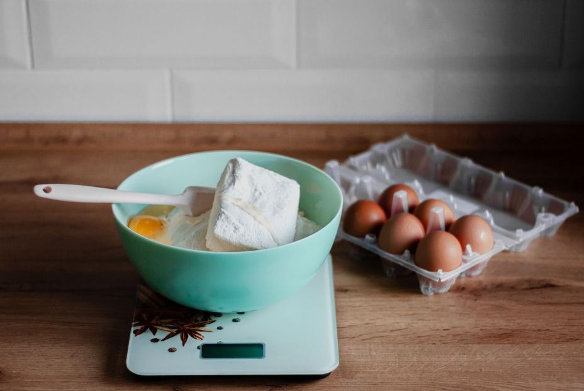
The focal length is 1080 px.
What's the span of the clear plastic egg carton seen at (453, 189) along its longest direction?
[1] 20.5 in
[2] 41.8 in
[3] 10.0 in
[3] 10.0 in
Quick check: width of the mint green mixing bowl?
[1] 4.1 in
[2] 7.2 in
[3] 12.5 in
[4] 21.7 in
[2] 7.2 in
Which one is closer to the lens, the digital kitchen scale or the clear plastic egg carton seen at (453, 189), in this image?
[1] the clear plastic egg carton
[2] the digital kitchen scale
[2] the digital kitchen scale
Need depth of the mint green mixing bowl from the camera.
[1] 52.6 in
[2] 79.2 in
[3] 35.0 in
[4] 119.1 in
[3] 35.0 in
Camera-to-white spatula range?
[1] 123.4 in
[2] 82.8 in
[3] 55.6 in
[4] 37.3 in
[4] 37.3 in
